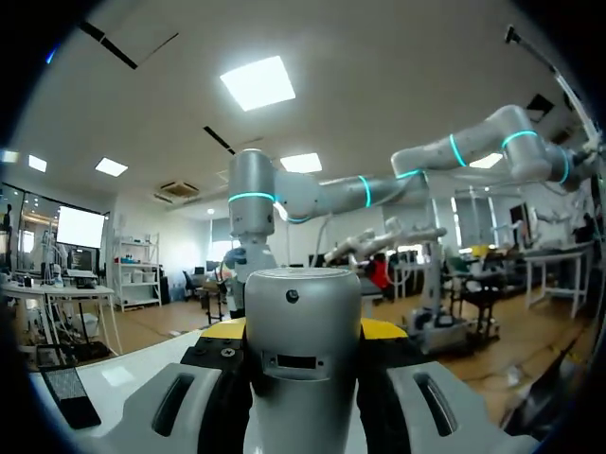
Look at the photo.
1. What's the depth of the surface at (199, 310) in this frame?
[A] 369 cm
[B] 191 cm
A
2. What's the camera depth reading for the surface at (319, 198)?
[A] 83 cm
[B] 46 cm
B
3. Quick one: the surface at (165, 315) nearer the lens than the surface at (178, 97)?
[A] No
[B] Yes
A
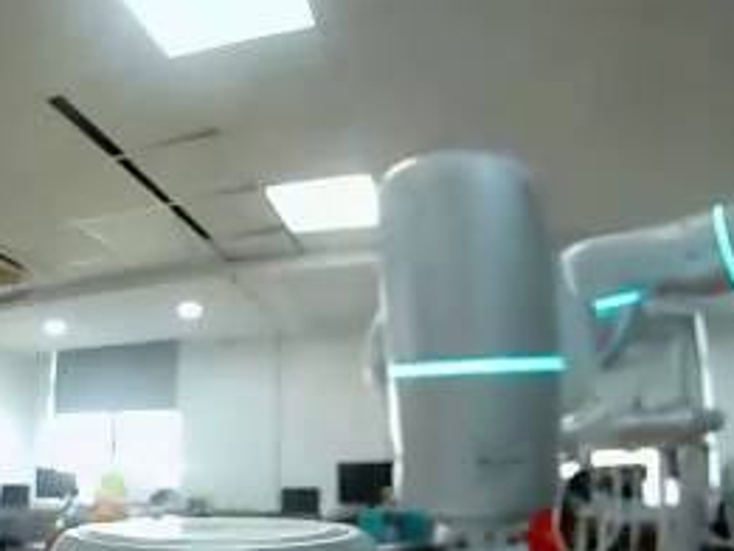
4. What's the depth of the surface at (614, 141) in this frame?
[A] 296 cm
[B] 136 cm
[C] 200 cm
A
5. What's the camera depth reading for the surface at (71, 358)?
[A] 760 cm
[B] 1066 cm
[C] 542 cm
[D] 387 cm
C
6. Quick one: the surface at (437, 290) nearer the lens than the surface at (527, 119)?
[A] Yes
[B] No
A
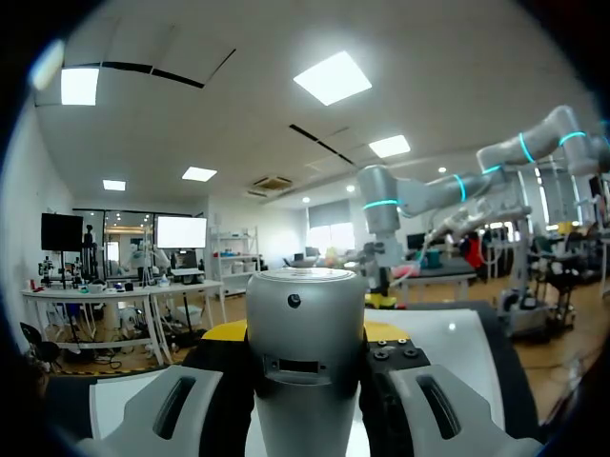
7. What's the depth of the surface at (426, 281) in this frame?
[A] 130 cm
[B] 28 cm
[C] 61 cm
A
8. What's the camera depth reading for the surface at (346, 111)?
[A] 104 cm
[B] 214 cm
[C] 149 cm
B
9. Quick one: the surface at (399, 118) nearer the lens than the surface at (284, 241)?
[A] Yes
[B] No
A
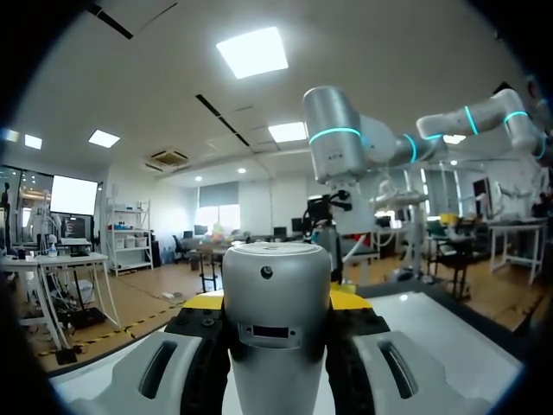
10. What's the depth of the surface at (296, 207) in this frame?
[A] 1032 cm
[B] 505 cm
B
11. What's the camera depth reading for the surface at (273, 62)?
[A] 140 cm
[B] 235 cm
A
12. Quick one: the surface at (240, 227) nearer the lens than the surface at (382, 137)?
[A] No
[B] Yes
A
